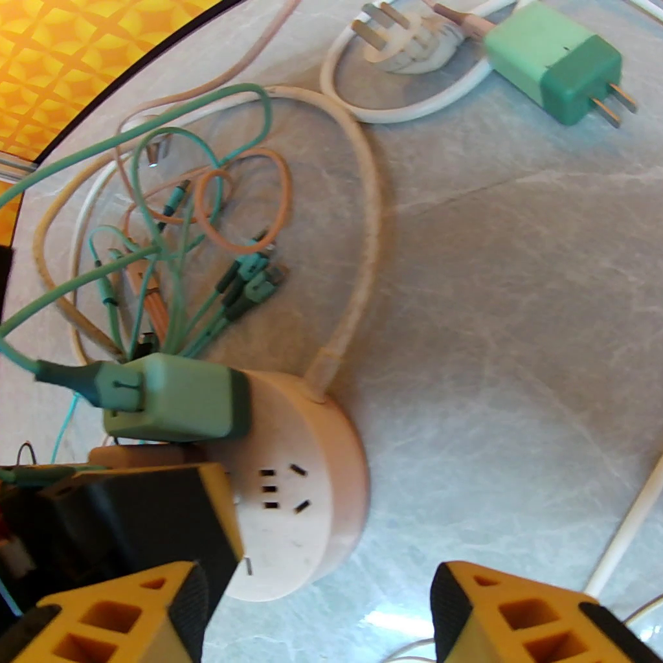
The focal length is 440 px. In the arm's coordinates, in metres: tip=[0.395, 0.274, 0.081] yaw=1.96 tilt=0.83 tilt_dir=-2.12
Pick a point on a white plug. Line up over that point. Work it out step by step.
White plug: pixel (406, 46)
Spot straight below the gripper: (422, 511)
Gap right in the image ≈ 0.023 m (measured parallel to the ground, though from here the point appears left of the landing spot)
Gap up in the image ≈ 0.182 m
Image right, in the arm's axes = (cos(yaw), sin(yaw)) = (cos(1.96), sin(1.96)) = (-0.379, 0.925)
Image up, in the arm's axes = (-sin(yaw), cos(yaw)) = (-0.925, -0.379)
Move = gap right · image right + gap up · image up = 0.023 · (-0.379, 0.925) + 0.182 · (-0.925, -0.379) = (-0.177, -0.048) m
Target = tip + move = (0.395, 0.274) + (-0.177, -0.048) = (0.218, 0.226) m
Length of the move = √((-0.177)² + (-0.048)²) = 0.183 m
Lined up to begin with (within 0.02 m)? 0.183 ≥ 0.02, so no
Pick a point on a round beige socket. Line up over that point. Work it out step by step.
Round beige socket: pixel (310, 479)
Spot straight below the gripper: (422, 511)
Gap right in the image ≈ -0.034 m
Gap up in the image ≈ 0.014 m
Image right, in the arm's axes = (cos(yaw), sin(yaw)) = (cos(1.96), sin(1.96)) = (-0.379, 0.925)
Image up, in the arm's axes = (-sin(yaw), cos(yaw)) = (-0.925, -0.379)
Move = gap right · image right + gap up · image up = -0.034 · (-0.379, 0.925) + 0.014 · (-0.925, -0.379) = (0.000, -0.037) m
Target = tip + move = (0.395, 0.274) + (0.000, -0.037) = (0.395, 0.237) m
Length of the move = √(0.000² + (-0.037)²) = 0.037 m
Lined up to begin with (within 0.02 m)? 0.037 ≥ 0.02, so no
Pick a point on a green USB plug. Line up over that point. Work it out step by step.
Green USB plug: pixel (173, 402)
Spot straight below the gripper: (422, 511)
Gap right in the image ≈ -0.064 m
Gap up in the image ≈ 0.041 m
Image right, in the arm's axes = (cos(yaw), sin(yaw)) = (cos(1.96), sin(1.96)) = (-0.379, 0.925)
Image up, in the arm's axes = (-sin(yaw), cos(yaw)) = (-0.925, -0.379)
Move = gap right · image right + gap up · image up = -0.064 · (-0.379, 0.925) + 0.041 · (-0.925, -0.379) = (-0.014, -0.075) m
Target = tip + move = (0.395, 0.274) + (-0.014, -0.075) = (0.381, 0.199) m
Length of the move = √((-0.014)² + (-0.075)²) = 0.076 m
Lined up to begin with (within 0.02 m)? 0.076 ≥ 0.02, so no
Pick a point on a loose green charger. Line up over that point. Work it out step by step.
Loose green charger: pixel (557, 65)
Spot straight below the gripper: (422, 511)
Gap right in the image ≈ 0.079 m
Gap up in the image ≈ 0.153 m
Image right, in the arm's axes = (cos(yaw), sin(yaw)) = (cos(1.96), sin(1.96)) = (-0.379, 0.925)
Image up, in the arm's axes = (-sin(yaw), cos(yaw)) = (-0.925, -0.379)
Move = gap right · image right + gap up · image up = 0.079 · (-0.379, 0.925) + 0.153 · (-0.925, -0.379) = (-0.171, 0.015) m
Target = tip + move = (0.395, 0.274) + (-0.171, 0.015) = (0.224, 0.289) m
Length of the move = √((-0.171)² + 0.015²) = 0.172 m
Lined up to begin with (within 0.02 m)? 0.172 ≥ 0.02, so no
